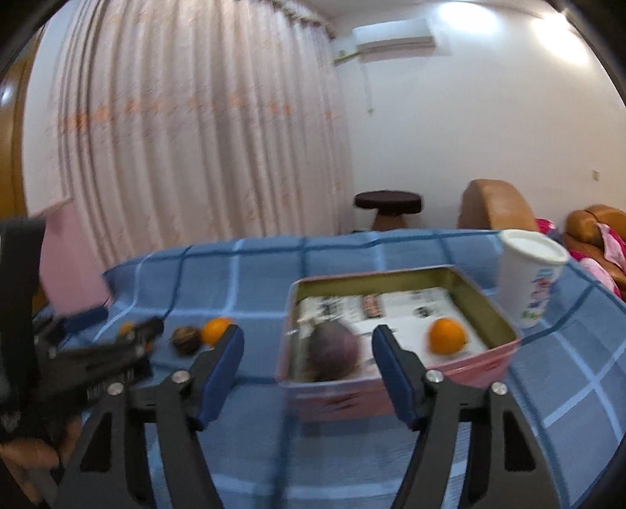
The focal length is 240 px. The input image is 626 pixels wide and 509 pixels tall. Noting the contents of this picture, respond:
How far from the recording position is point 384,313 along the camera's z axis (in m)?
0.264

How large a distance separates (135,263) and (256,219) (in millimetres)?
1076

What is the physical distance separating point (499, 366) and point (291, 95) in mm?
2003

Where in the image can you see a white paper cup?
(527, 277)

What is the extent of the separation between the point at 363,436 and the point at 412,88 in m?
2.590

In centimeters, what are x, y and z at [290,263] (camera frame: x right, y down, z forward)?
(-2.1, -0.7, 33.7)

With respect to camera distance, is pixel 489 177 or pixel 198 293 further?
pixel 489 177

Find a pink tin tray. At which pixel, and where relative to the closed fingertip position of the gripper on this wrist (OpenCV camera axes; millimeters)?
(371, 399), offset (44, 53, 13)

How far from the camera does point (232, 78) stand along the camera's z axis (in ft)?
3.324

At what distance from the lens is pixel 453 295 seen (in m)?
0.261

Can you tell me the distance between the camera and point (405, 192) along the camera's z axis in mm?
2022

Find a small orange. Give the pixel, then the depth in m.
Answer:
(447, 335), 0.177 m

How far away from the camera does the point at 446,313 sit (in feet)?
0.809

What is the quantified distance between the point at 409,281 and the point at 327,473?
0.750 ft

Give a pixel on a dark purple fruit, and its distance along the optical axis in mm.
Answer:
(334,351), 174 mm

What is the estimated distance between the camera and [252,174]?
1360 mm

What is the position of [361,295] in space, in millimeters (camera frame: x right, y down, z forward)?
(68, 33, 286)

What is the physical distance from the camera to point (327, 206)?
2.175 metres

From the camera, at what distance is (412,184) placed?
2.159 metres

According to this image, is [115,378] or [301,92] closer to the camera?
[115,378]

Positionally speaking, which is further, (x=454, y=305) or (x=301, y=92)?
(x=301, y=92)
